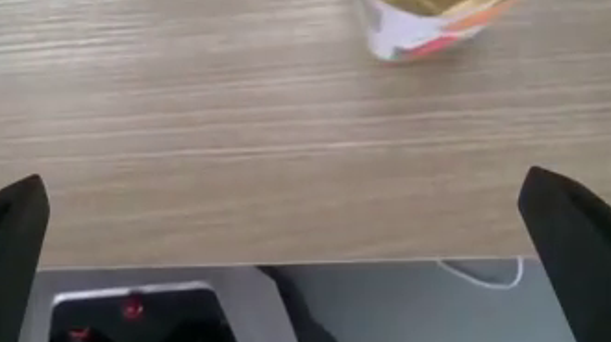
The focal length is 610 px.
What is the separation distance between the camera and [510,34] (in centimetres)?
31.8

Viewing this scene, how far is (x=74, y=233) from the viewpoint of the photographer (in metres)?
0.324

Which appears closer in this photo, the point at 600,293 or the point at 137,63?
the point at 600,293

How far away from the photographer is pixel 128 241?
324mm

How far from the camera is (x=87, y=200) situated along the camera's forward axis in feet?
1.061

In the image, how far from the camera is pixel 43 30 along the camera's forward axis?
32.2cm

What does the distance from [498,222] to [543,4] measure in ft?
0.359

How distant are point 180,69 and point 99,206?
87 mm

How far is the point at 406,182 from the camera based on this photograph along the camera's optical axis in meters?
0.321

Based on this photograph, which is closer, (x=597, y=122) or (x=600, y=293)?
(x=600, y=293)

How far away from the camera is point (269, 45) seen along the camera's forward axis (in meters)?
0.319

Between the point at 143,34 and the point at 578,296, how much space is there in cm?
26.6

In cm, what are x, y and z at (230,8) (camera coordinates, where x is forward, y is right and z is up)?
(31.9, -3.9, 8.4)

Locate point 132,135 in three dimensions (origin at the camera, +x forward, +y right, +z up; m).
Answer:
(0.322, -0.094, 0.019)

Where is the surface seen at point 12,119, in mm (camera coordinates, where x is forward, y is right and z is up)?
(323, -163, 29)

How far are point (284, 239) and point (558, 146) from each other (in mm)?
145

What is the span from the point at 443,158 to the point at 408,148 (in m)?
0.018

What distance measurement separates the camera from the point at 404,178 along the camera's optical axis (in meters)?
0.321

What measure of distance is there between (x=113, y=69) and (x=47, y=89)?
0.130 ft

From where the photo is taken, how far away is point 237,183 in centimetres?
32.2
